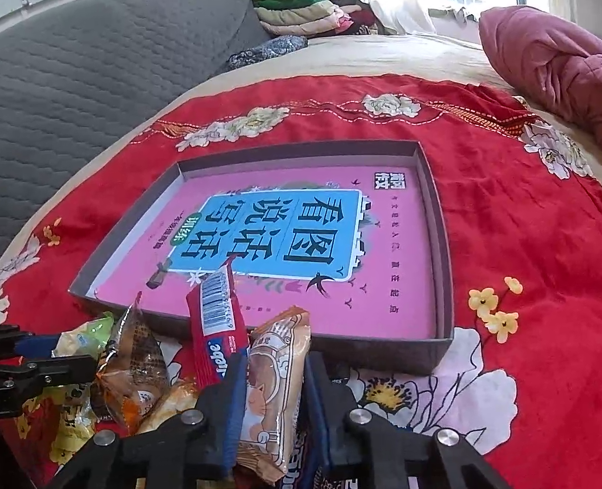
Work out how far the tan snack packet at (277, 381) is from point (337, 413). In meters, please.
0.035
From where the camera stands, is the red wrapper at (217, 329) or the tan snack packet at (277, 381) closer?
tan snack packet
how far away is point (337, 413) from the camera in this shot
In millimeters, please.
74
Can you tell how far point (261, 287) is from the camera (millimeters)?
208
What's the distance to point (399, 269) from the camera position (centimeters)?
19.8
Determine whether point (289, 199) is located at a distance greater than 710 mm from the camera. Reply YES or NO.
NO
